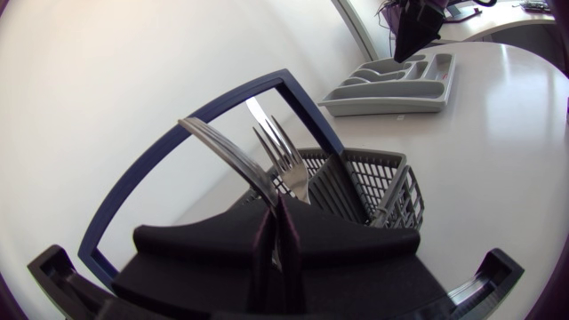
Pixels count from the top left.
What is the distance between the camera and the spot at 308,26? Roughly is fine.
88 cm

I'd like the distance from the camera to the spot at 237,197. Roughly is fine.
49 cm

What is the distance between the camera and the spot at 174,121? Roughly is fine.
60 cm

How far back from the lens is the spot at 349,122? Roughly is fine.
48 cm

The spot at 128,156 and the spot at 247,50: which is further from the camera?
The spot at 247,50

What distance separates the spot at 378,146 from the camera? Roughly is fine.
33 cm

